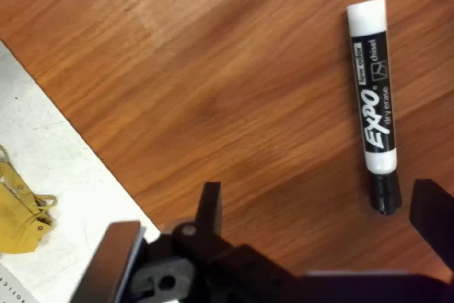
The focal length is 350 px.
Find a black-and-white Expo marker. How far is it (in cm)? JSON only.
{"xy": [374, 94], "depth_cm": 18.9}
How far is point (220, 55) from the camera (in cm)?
20.0
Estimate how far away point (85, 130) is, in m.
0.217
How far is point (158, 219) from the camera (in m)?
0.237
